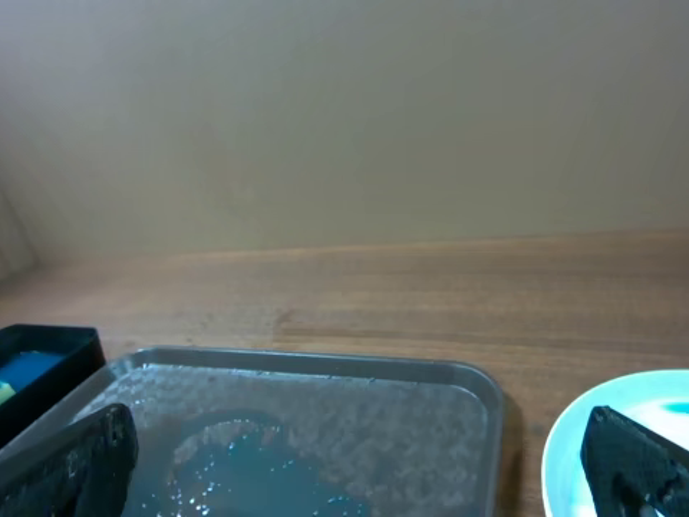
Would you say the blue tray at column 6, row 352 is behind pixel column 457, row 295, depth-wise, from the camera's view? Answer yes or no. yes
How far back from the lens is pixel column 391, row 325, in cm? Its depth is about 47.4 cm.
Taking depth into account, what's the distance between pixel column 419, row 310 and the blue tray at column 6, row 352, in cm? approx 50.8 cm
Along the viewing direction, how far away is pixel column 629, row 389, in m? I'd say 0.290 m.
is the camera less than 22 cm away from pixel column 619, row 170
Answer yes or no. no
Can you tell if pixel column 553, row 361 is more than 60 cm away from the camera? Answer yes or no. no
